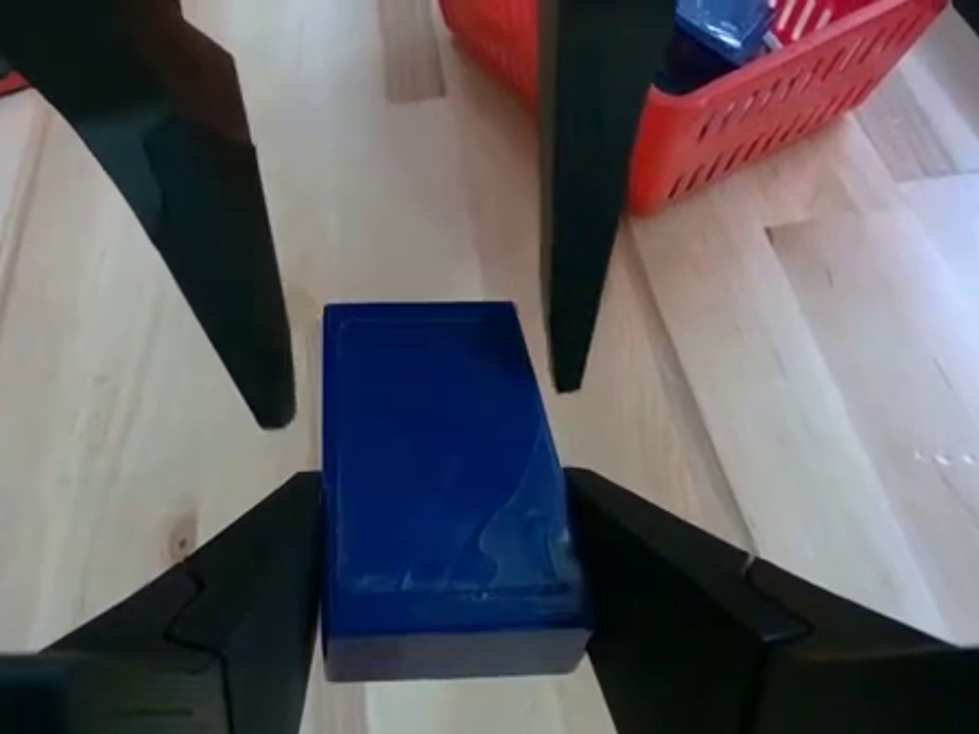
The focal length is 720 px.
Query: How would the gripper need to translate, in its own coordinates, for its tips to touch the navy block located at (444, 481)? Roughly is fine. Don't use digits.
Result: left zero centimetres, up one centimetre, back one centimetre
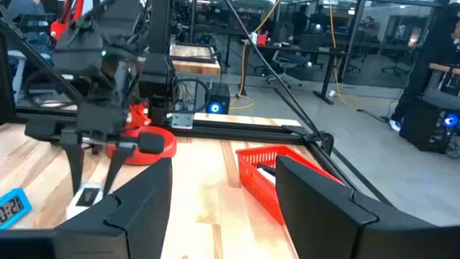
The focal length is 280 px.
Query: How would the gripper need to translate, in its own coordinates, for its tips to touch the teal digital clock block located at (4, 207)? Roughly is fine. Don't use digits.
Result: left twenty-six centimetres, down seventeen centimetres, forward nineteen centimetres
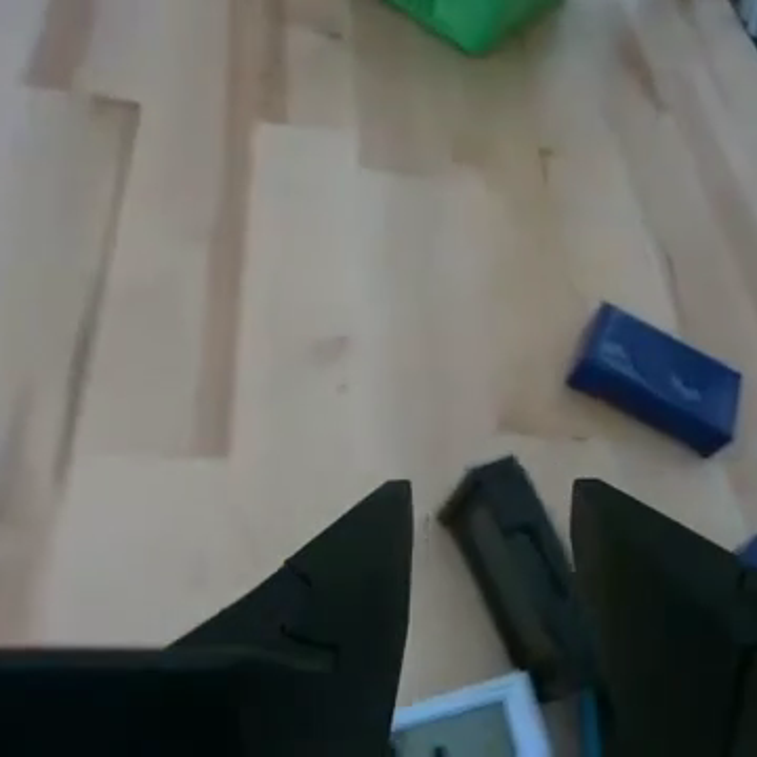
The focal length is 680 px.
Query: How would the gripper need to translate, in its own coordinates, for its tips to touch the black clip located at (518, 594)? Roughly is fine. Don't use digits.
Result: right one centimetre, down six centimetres, forward six centimetres
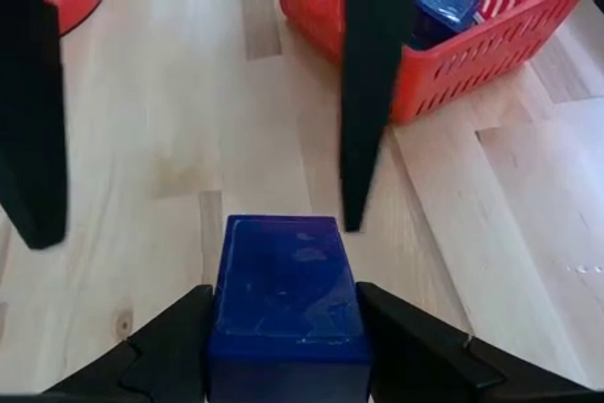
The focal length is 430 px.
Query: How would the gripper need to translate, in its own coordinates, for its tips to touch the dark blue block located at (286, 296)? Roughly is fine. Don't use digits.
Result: left zero centimetres, up one centimetre, back one centimetre
